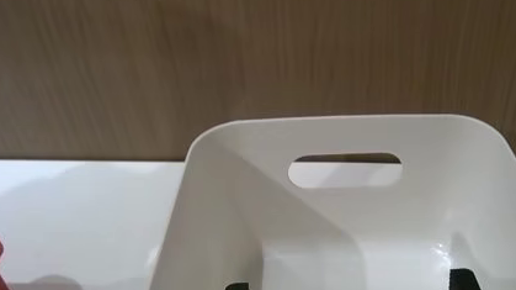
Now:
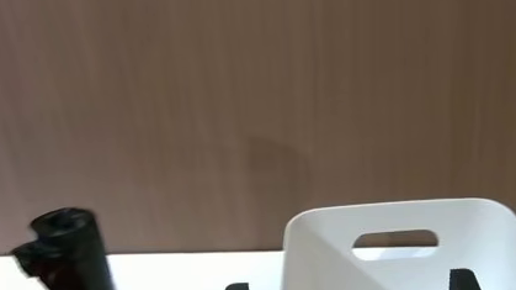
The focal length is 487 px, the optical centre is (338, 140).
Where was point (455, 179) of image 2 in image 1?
[433, 82]
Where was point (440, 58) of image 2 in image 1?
out of view
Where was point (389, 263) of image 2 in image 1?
[338, 192]
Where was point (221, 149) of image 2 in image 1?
[121, 29]
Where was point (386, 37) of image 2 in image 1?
out of view
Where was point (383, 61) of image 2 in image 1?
out of view
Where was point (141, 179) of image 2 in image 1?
[17, 64]
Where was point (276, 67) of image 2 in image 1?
out of view
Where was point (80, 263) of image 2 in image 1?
out of view
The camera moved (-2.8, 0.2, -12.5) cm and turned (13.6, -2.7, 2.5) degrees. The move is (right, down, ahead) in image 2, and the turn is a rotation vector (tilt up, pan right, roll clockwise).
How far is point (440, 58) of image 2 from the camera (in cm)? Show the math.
Same point in image 1: out of view, so can't triangulate
Estimated depth ≈ 47.5 cm
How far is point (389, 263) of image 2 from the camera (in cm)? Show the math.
Same point in image 1: (338, 192)
Lens distortion: small
Without the rotation = (338, 192) rotated by (-13.6, 2.7, -2.5) degrees = (367, 314)
Shift in y = 314 - 263 = 51 px
Pixels from centre = 314 - 140 = 174 px
Depth = (focal length × move down - pixels from centre × move ahead) / shift = (487 × 0.2 - 174 × (-12.5)) / 51 = (97.4 - (-2175)) / 51 = 2272.4 / 51 = 44.6 cm
